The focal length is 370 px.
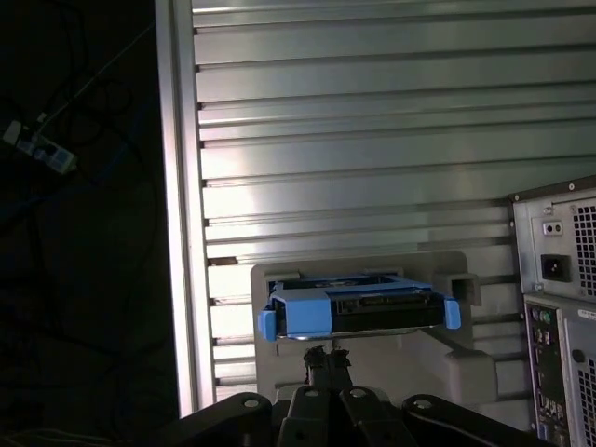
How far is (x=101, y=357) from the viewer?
1157 mm

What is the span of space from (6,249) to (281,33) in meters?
1.203

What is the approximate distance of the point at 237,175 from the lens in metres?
0.373

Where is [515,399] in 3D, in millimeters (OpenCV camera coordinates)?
(222, 175, 372)

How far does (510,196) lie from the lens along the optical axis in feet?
1.220

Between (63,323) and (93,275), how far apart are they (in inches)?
7.00

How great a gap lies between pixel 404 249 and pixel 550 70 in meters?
0.247

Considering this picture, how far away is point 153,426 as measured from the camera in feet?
3.832

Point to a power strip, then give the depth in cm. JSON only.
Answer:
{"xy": [37, 149], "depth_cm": 115.2}

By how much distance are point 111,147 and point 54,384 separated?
0.770 meters

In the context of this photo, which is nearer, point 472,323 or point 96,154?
point 472,323

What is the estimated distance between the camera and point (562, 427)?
1.065ft

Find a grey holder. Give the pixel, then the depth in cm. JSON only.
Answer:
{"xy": [447, 363], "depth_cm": 23.3}

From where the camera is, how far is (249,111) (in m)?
0.375

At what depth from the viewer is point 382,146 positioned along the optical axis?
378mm

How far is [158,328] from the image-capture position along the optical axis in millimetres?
1165

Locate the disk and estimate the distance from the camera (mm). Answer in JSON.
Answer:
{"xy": [372, 312], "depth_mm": 217}

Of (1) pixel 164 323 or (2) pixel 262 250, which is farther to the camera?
(1) pixel 164 323

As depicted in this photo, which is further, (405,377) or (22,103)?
(22,103)

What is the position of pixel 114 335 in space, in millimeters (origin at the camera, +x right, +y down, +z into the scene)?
(-582, 341, 1159)
